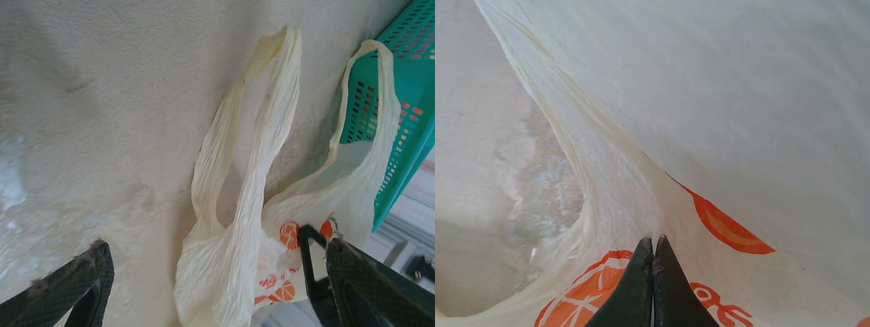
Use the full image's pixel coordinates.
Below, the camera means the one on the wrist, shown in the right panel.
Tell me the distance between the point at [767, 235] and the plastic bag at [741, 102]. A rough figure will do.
0.08 m
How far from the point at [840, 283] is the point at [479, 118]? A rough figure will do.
0.23 m
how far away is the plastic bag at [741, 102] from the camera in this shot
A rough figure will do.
0.16 m
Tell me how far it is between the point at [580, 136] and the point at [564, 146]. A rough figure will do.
0.01 m
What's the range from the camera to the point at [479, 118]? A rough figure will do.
0.16 m
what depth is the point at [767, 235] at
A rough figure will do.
0.15 m
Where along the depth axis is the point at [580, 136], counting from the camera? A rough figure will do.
0.15 m
